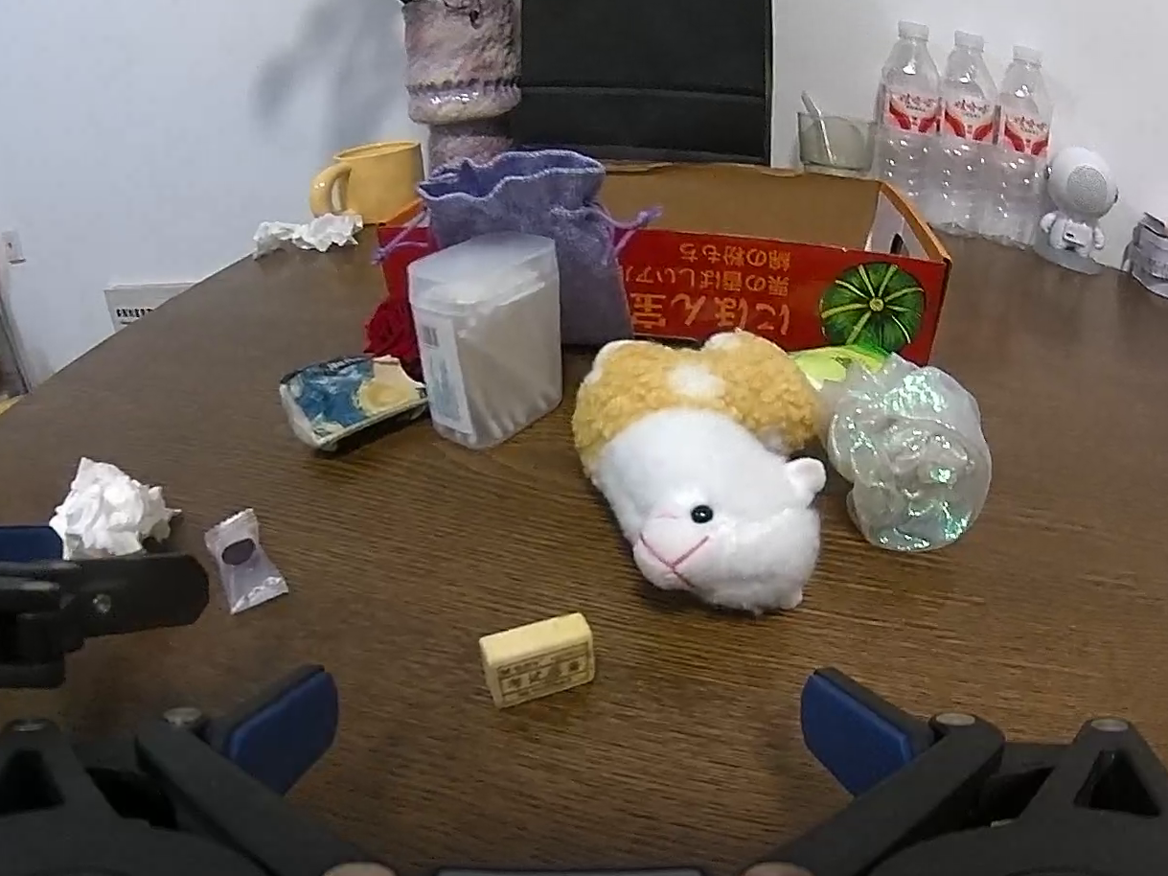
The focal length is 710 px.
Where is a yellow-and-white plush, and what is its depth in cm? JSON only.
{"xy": [684, 438], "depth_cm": 22.8}
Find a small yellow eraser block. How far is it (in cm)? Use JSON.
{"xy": [540, 658], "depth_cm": 19.8}
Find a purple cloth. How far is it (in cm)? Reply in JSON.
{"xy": [524, 191], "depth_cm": 28.2}
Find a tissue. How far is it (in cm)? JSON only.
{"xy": [109, 511], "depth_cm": 23.9}
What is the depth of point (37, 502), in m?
0.30
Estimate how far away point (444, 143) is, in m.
0.71
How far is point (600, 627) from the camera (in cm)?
23.0
